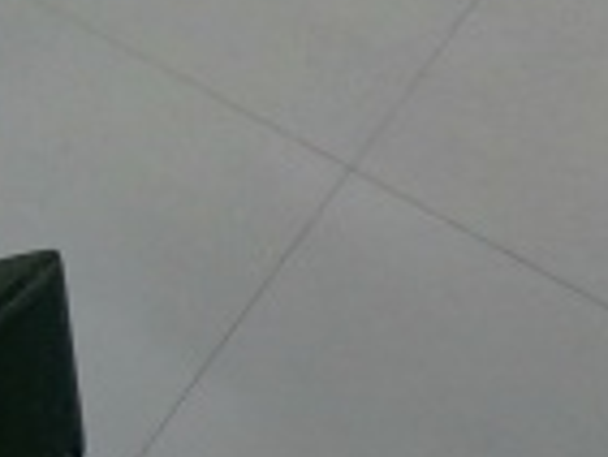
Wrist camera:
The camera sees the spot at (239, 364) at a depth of 193 mm.
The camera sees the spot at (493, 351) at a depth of 183 mm.
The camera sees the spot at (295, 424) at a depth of 185 mm.
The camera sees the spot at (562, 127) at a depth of 201 mm.
